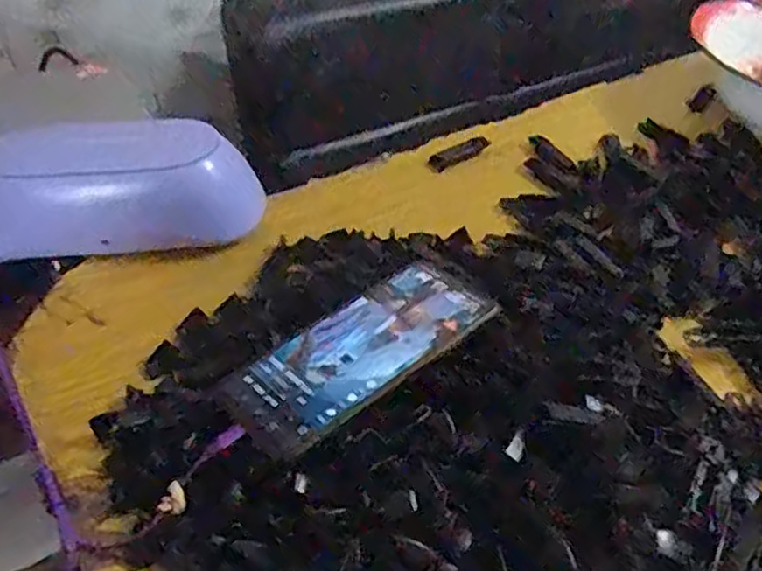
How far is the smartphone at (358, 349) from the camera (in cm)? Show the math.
Edge pixels: (246, 429), (459, 278)
True span across the view ≈ 15.6 cm
Span in the image = sqrt((459 - 246)^2 + (429 - 278)^2) = 261 px
Focal length ≈ 690 px
Depth = focal length * true span / span in the image = 690 * 15.6 / 261 = 41.2 cm
